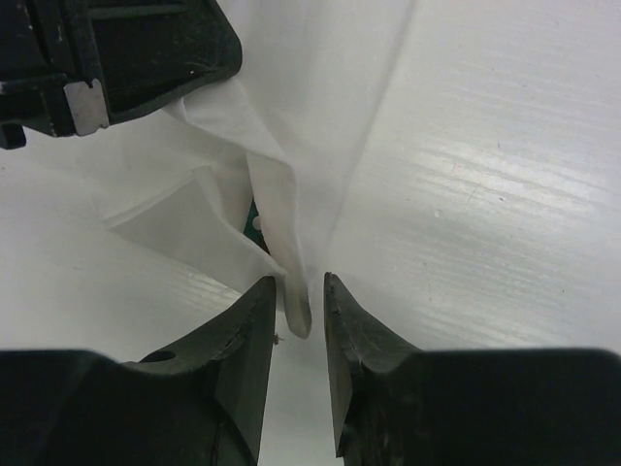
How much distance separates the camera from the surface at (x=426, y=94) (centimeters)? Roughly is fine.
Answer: Looks like 16 centimeters.
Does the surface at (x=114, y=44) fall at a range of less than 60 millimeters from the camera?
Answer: No
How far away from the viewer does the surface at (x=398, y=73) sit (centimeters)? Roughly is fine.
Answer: It's about 16 centimeters away.
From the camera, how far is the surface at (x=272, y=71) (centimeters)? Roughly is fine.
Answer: 17 centimeters or so.
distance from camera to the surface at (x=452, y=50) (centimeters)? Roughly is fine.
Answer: About 16 centimeters from the camera.
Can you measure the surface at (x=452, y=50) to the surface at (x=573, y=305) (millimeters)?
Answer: Estimated: 120 millimeters.
